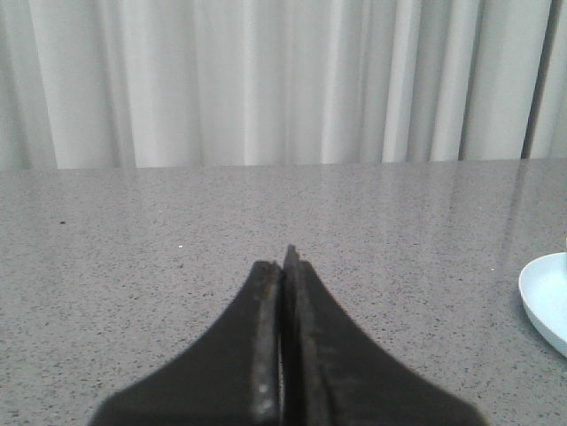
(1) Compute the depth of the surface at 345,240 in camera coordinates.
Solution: The range from the camera to the surface at 345,240 is 0.486 m.
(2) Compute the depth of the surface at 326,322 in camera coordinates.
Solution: The range from the camera to the surface at 326,322 is 0.085 m.
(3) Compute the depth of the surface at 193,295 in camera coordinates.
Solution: The range from the camera to the surface at 193,295 is 0.390 m.
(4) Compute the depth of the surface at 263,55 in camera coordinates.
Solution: The range from the camera to the surface at 263,55 is 0.676 m.
